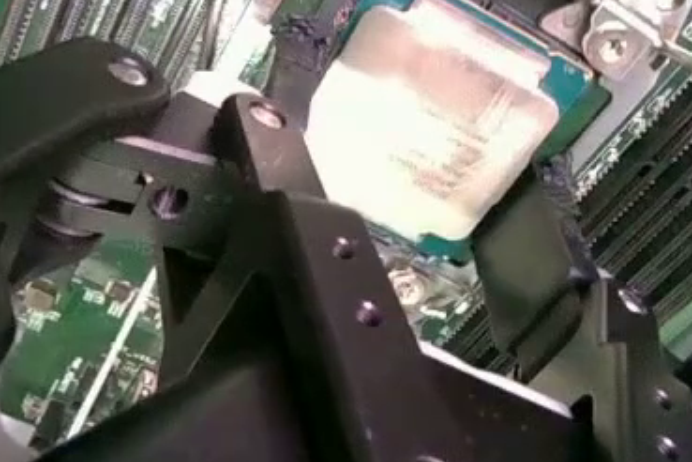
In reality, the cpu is 40 millimeters wide.
